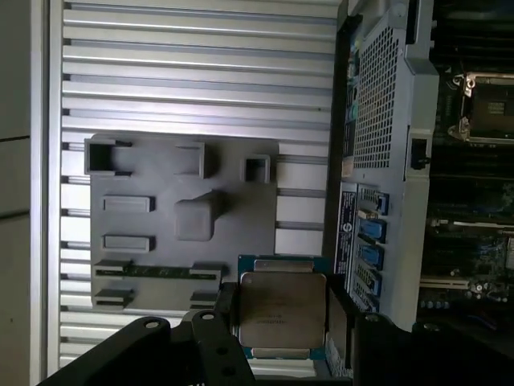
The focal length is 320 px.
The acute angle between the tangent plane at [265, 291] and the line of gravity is 88°.
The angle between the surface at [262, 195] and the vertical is 88°.
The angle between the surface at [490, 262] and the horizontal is 2°.
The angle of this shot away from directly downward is 4°.
